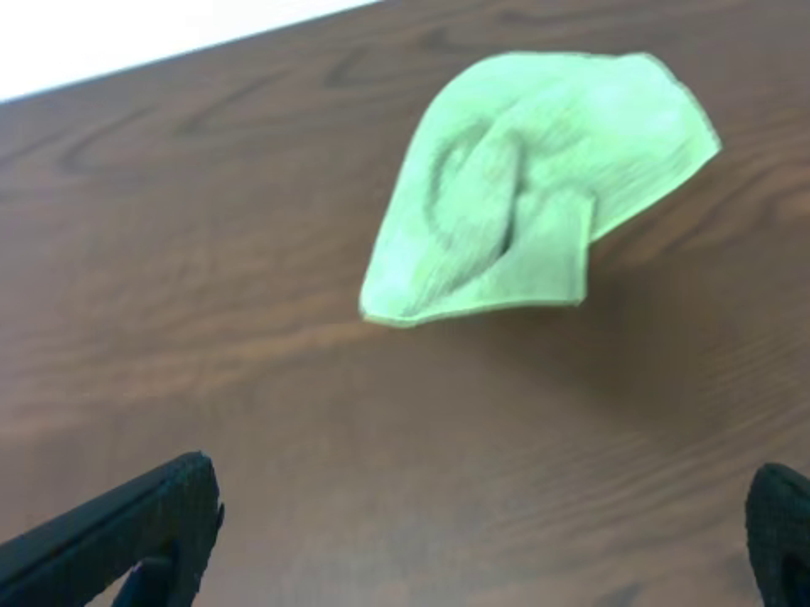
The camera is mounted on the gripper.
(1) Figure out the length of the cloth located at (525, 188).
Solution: 27 centimetres
